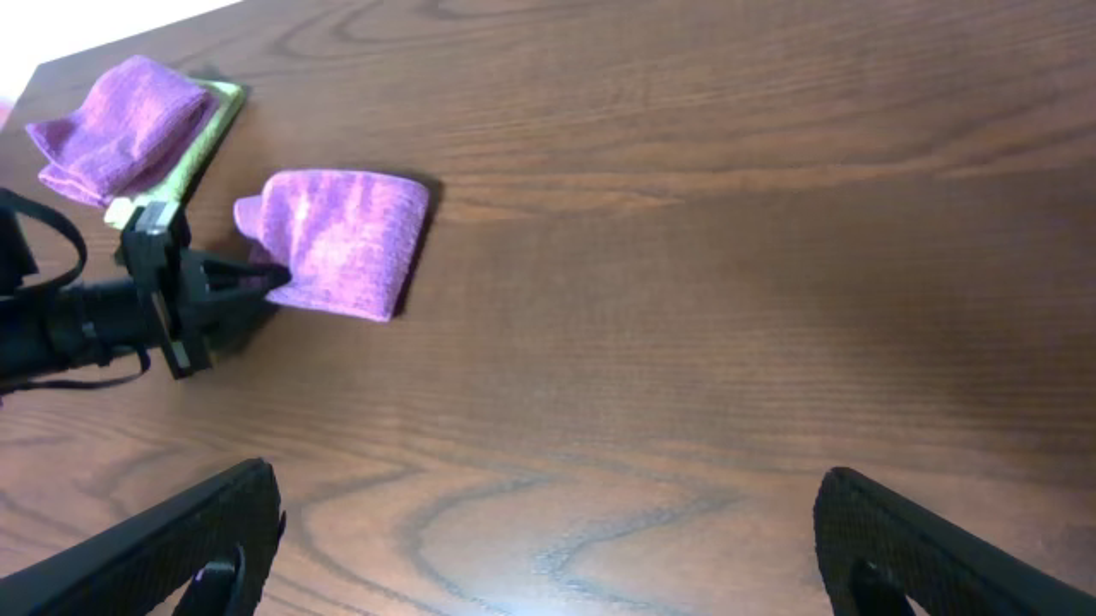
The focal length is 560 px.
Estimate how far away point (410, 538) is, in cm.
34.4
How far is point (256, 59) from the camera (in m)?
0.608
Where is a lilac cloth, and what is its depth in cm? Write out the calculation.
Position in the image: (333, 221)
Endpoints: (313, 308), (337, 171)
Apparent size = sqrt((337 - 313)^2 + (308 - 171)^2) = 139 px
True size: about 10.5 cm
Depth = focal length * true size / apparent size = 560 * 10.5 / 139 = 42.3 cm
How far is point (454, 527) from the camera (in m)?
0.336
